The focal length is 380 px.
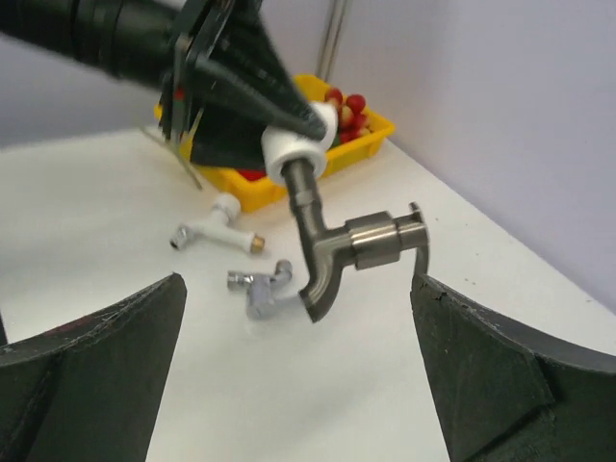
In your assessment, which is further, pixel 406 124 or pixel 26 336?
pixel 406 124

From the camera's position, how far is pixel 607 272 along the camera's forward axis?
22.20 inches

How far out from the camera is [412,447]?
1.201 ft

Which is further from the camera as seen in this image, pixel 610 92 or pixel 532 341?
pixel 610 92

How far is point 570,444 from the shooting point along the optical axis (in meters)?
0.06

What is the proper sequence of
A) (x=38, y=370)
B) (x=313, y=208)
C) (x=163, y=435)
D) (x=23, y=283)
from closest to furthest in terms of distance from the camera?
(x=38, y=370)
(x=313, y=208)
(x=163, y=435)
(x=23, y=283)

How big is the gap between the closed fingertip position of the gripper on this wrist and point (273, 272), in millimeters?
341

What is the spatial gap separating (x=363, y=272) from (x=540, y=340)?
43.6cm

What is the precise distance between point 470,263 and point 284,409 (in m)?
0.37

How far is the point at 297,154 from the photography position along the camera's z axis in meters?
0.23

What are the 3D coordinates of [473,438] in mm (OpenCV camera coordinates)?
(42, 52, 96)

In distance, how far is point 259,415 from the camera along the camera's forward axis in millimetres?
358

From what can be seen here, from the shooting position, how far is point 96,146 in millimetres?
591

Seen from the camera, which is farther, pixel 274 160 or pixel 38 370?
pixel 274 160

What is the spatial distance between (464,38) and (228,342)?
60.4 centimetres

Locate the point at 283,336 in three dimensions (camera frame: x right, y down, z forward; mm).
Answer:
(-27, 115, 424)

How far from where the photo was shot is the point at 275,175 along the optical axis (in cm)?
23.6

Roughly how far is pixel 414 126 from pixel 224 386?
60.9 centimetres

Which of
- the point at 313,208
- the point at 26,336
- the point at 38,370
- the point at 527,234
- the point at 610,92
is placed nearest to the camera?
the point at 38,370

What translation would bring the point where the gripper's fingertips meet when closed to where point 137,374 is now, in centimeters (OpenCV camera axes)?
(-4.5, 2.0, -4.3)

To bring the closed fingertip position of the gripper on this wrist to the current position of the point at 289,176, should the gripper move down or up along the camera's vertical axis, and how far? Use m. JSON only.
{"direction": "up", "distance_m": 0.055}

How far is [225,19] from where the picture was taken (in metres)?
0.21

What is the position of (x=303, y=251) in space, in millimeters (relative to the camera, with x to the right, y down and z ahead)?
(-2, 10, 210)

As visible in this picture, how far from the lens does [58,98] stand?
60.4 centimetres

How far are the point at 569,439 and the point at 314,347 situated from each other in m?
0.37

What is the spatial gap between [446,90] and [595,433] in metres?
0.72

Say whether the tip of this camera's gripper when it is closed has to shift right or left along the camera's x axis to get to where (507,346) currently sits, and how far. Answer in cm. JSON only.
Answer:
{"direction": "right", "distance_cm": 4.7}
